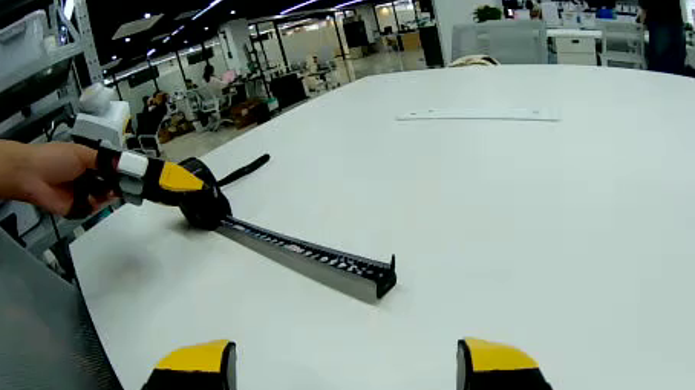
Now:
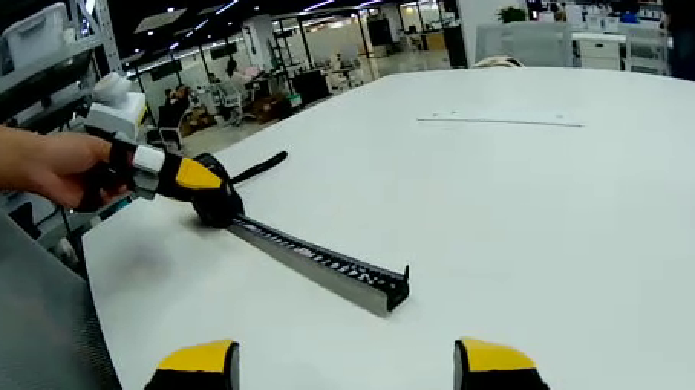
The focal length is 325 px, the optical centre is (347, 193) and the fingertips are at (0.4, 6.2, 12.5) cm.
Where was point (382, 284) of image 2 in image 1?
[371, 274]
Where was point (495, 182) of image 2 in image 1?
[475, 177]
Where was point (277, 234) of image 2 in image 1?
[266, 233]
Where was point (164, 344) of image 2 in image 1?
[160, 345]
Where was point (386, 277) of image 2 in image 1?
[374, 267]
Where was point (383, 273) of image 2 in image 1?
[371, 263]
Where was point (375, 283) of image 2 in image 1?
[364, 273]
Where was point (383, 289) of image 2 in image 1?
[372, 279]
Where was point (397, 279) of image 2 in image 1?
[384, 268]
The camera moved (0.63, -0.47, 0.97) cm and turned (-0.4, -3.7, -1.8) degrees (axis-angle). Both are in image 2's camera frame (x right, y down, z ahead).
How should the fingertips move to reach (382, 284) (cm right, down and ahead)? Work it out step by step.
Match in image 1: (371, 274)
Lens distortion: too large to triangulate
Depth ≈ 20.8 cm
Right of the camera ≈ 2.3 cm
Down from the camera ≈ 6.0 cm
Offset = (right, down, depth) - fingertips = (2.3, 6.0, 20.8) - (0.4, 6.2, 12.5) = (1.9, -0.2, 8.3) cm
Between the fingers? no
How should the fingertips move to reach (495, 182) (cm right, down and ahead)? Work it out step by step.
Match in image 1: (475, 177)
Lens distortion: small
Without the rotation = (475, 177) rotated by (0.4, 3.7, 1.8) degrees = (500, 179)
Shift in x = 500 - 495 = 5 px, too small to triangulate
Depth ≈ 31.4 cm
Right of the camera ≈ 15.4 cm
Down from the camera ≈ -1.1 cm
Offset = (right, down, depth) - fingertips = (15.4, -1.1, 31.4) - (0.4, 6.2, 12.5) = (15.0, -7.3, 18.9) cm
Between the fingers? no
